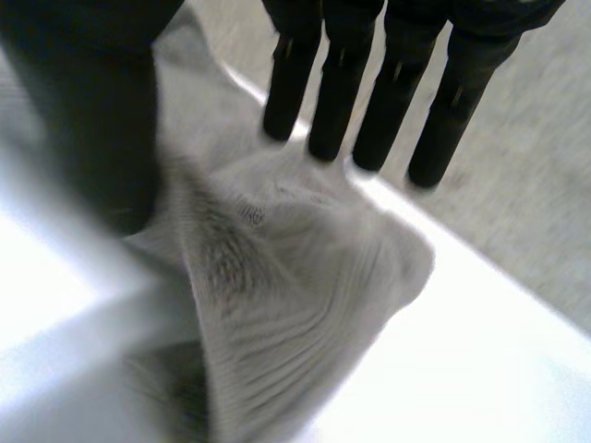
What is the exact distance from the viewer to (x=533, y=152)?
49.5cm

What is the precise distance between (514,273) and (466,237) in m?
0.084

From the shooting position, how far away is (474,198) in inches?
21.69

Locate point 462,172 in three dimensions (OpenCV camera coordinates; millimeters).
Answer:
(260, -71, 554)

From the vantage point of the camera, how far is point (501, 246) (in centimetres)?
54.0

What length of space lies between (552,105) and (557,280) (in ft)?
0.791

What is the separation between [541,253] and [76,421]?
0.577 meters

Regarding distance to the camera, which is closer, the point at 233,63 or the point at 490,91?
the point at 490,91

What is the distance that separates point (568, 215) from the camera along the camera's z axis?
0.489 metres

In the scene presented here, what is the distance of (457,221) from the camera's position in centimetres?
57.1

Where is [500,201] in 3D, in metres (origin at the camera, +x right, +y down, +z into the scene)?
(0.305, -0.025, 0.531)

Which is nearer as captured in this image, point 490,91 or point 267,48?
point 490,91

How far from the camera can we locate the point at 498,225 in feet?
1.766

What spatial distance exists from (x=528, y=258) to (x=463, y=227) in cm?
9.8

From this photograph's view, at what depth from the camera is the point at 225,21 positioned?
74.1cm

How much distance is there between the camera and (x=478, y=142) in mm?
531

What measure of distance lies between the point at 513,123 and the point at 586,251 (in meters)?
0.199

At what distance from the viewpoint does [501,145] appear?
1.689 ft

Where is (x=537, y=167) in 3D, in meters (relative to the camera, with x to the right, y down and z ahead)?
(0.338, -0.070, 0.496)

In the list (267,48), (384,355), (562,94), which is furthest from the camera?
(267,48)

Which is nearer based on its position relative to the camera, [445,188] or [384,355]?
[384,355]

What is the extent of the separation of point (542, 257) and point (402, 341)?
35.4 cm

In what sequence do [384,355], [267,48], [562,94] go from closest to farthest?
[384,355] → [562,94] → [267,48]
